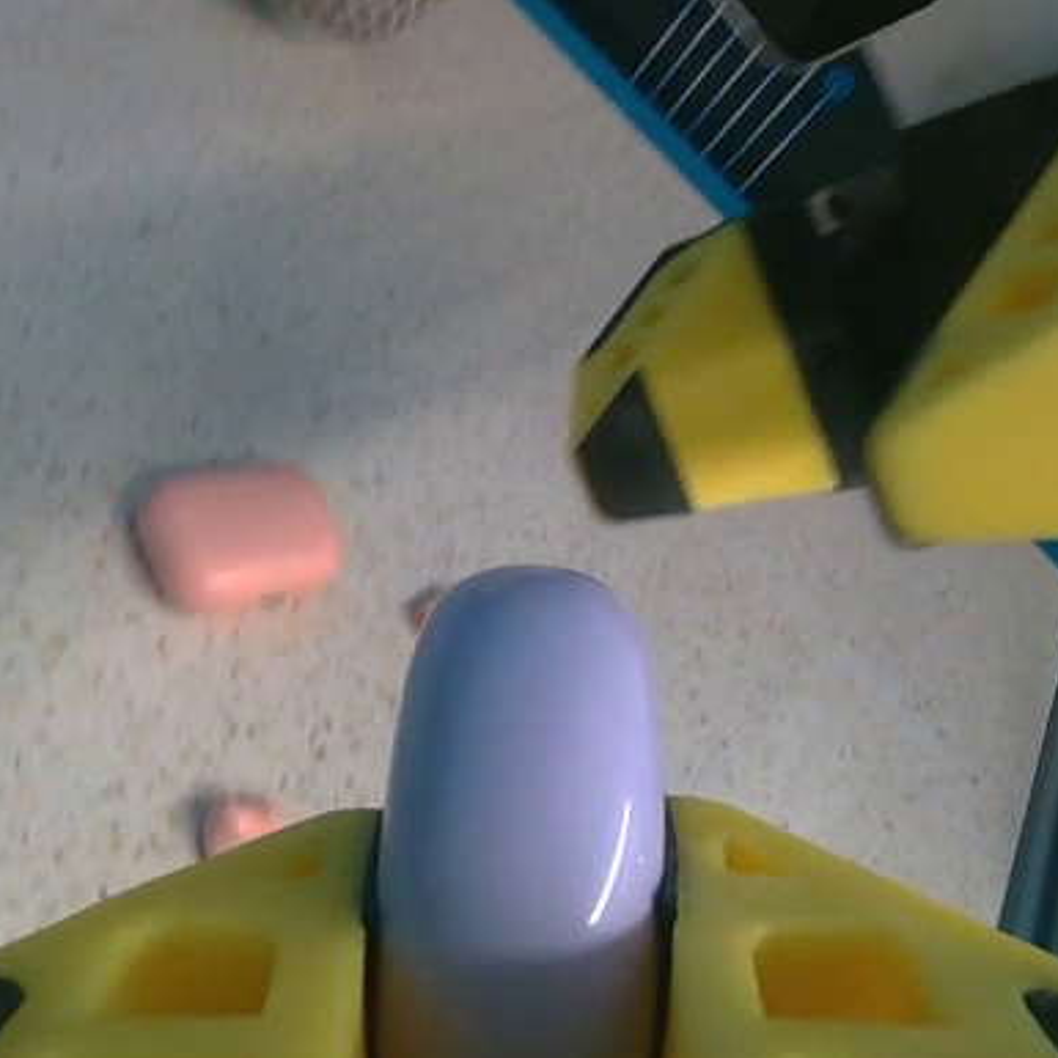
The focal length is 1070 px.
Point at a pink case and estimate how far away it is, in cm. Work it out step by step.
Position in the image: (240, 537)
Opposite edges: (136, 550), (338, 525)
Size in the image = √((338 - 136)² + (550 - 525)²) = 204 px
Physical size ≈ 6.0 cm
Depth = focal length × physical size / size in the image = 1070 × 6.0 / 204 = 31.5 cm
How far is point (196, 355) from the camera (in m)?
0.371
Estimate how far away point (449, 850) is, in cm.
6.7
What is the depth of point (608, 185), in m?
0.622
